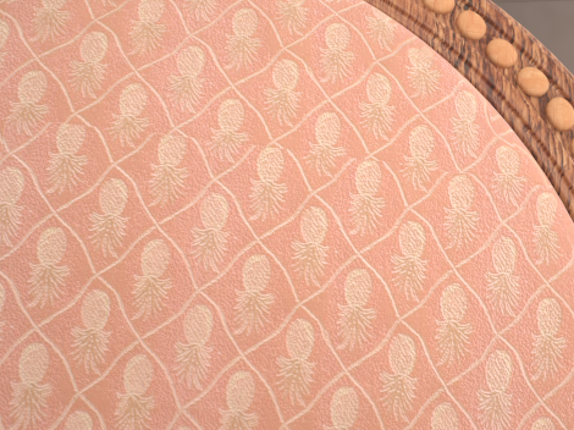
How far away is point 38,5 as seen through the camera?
30cm

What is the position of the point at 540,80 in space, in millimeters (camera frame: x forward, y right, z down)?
(313, 75, -40)

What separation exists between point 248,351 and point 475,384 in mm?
59

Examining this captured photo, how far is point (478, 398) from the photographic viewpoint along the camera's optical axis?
0.90 ft

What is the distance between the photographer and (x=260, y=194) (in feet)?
0.93

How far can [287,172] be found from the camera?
11.3 inches

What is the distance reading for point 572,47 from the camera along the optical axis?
1567cm

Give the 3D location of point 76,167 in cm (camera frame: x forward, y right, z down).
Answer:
(28, -5, -1)

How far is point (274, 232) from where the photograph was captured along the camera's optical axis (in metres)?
0.28

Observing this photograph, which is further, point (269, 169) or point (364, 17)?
point (364, 17)

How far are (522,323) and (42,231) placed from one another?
13 cm

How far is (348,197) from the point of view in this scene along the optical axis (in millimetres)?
285

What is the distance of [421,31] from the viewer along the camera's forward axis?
32 centimetres

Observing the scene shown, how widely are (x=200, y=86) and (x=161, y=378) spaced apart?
3.0 inches

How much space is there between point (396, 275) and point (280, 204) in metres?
0.04

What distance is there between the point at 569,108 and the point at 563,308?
0.21ft

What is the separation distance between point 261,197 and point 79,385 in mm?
66

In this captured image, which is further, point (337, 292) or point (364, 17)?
point (364, 17)

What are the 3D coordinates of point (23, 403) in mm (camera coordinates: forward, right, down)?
(279, -65, 47)

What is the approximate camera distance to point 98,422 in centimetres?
28
